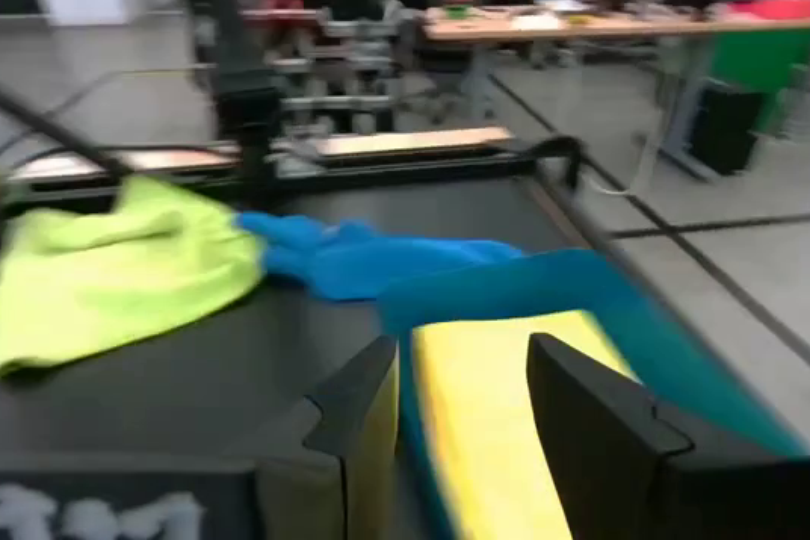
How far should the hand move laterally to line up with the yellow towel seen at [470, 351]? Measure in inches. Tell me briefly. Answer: Close to 1.2 inches right.
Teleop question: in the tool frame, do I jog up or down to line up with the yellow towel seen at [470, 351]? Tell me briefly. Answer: It's down.
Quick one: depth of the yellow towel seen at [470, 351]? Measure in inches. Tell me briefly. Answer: Roughly 14.3 inches from the viewpoint.
